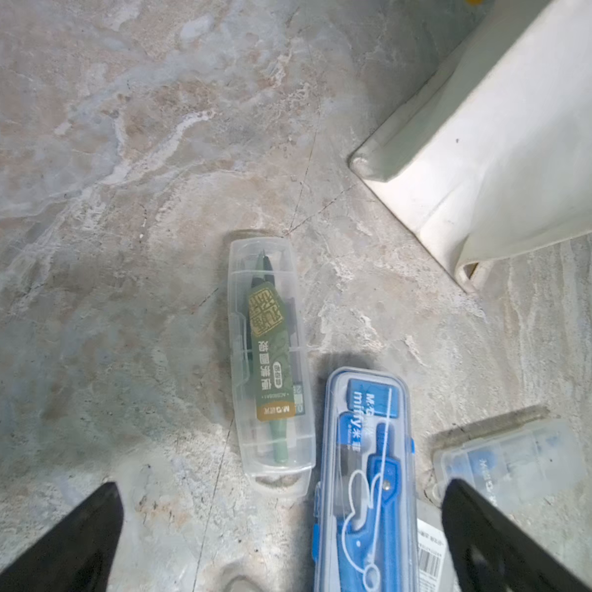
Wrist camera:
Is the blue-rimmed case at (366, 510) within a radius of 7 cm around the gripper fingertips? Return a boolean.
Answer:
false
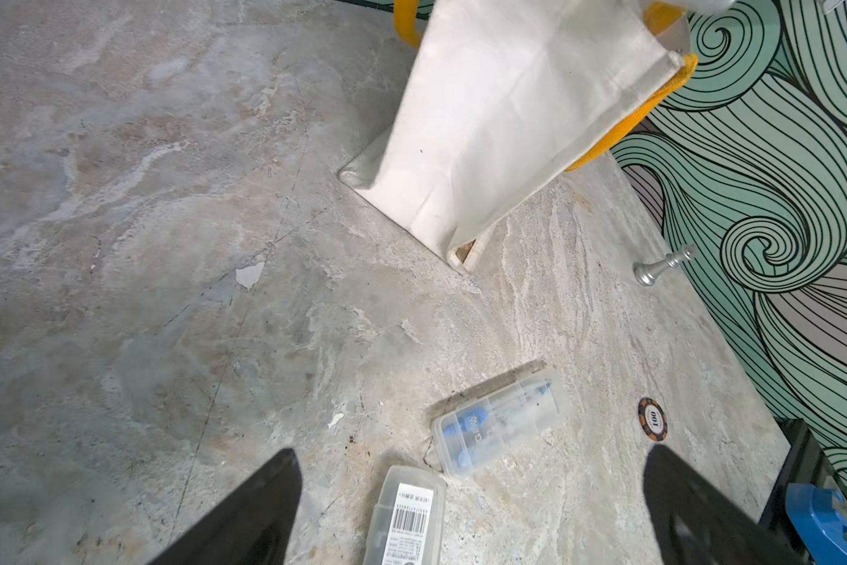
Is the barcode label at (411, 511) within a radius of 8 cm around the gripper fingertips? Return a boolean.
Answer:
false
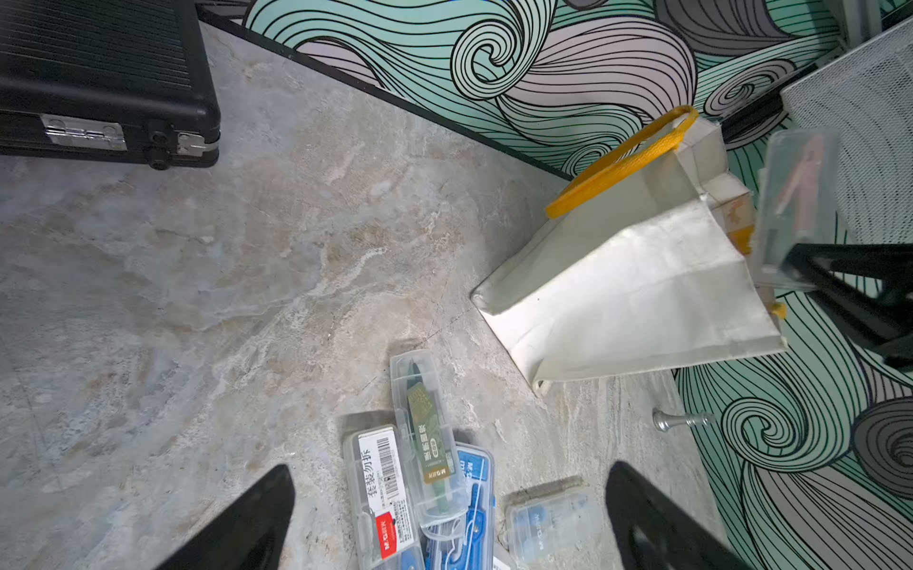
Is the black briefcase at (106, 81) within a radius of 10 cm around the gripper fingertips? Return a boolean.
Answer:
false
